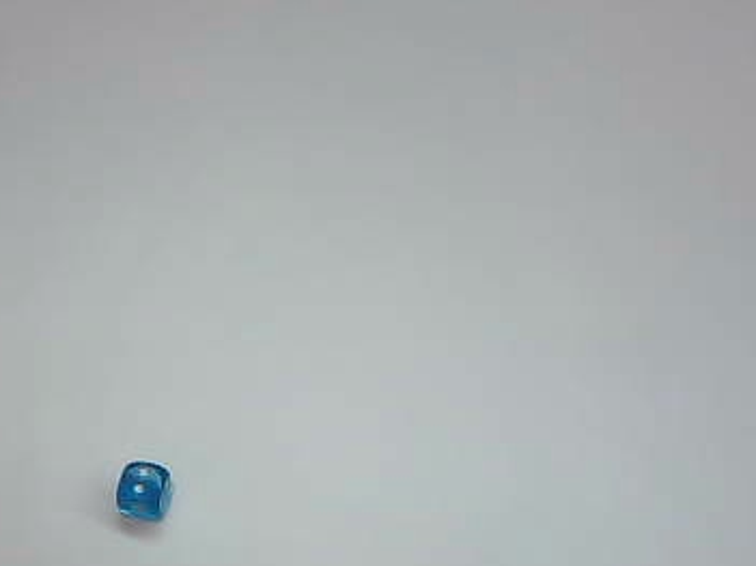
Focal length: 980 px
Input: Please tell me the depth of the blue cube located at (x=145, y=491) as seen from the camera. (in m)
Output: 0.25 meters
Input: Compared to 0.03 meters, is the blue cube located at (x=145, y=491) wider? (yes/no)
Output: No
